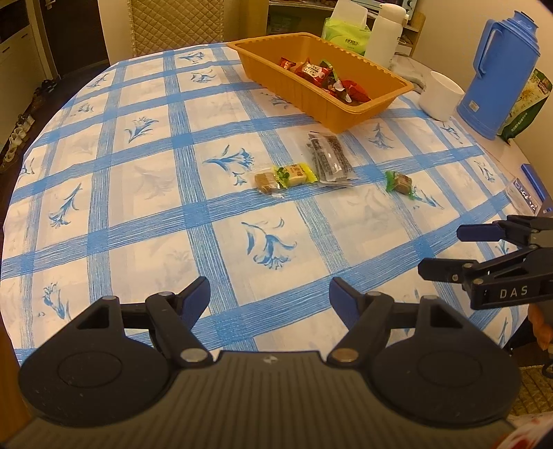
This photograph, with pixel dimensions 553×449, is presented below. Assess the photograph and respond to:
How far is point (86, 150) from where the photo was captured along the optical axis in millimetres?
302

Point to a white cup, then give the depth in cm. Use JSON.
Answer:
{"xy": [441, 100], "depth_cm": 39.5}

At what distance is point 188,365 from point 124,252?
21.5cm

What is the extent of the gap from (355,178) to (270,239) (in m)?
0.125

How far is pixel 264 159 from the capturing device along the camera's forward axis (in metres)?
0.312

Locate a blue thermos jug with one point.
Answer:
(498, 72)

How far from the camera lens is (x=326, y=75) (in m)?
0.412

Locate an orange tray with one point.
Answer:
(349, 115)

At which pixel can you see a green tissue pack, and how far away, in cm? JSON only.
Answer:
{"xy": [345, 35], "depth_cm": 51.7}

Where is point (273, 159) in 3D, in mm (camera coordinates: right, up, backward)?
(5, 73, -313)

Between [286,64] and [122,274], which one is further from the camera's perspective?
[286,64]

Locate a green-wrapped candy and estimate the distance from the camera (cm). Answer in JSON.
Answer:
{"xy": [399, 181], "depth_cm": 29.6}

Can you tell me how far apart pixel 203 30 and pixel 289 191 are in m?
1.113

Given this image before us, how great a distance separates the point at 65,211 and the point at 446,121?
70.6 cm

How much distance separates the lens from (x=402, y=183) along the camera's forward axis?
0.967 feet

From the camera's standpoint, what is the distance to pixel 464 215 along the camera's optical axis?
0.298 m

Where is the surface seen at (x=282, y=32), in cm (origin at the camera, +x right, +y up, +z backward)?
(6.9, 104.9, -118.3)

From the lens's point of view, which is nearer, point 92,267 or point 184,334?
point 184,334

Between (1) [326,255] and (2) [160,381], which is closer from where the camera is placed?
(2) [160,381]

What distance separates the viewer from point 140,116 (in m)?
0.347

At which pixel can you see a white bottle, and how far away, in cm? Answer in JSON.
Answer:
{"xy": [384, 31], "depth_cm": 42.7}

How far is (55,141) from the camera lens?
311 mm

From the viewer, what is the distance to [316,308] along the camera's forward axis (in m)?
0.219
